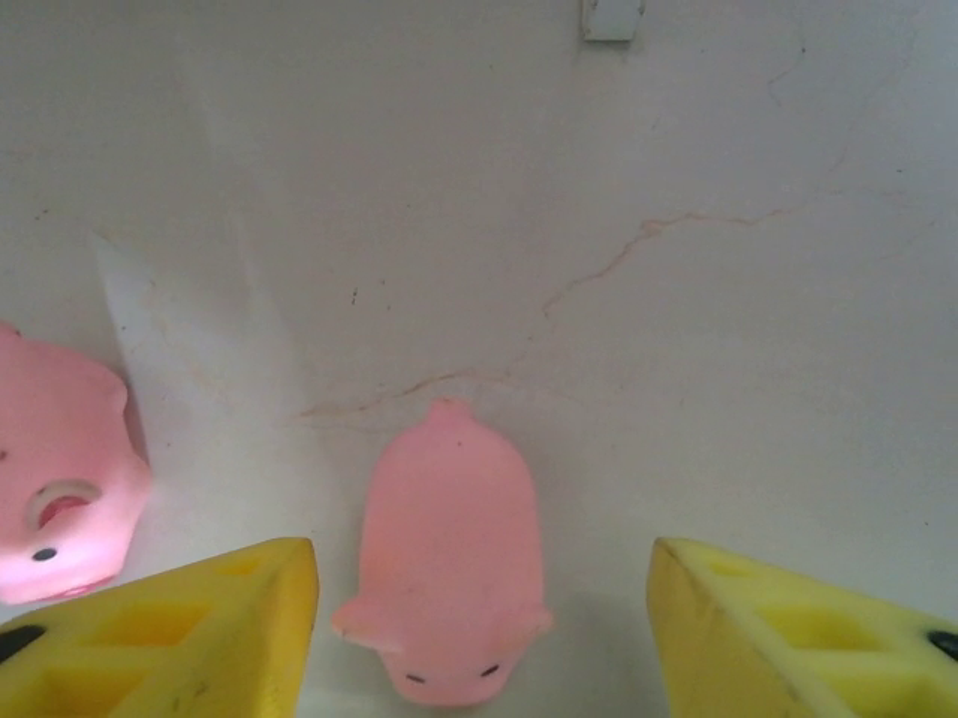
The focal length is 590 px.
For the pink pig toy seen at (x=446, y=606), the width is 0.03 m.
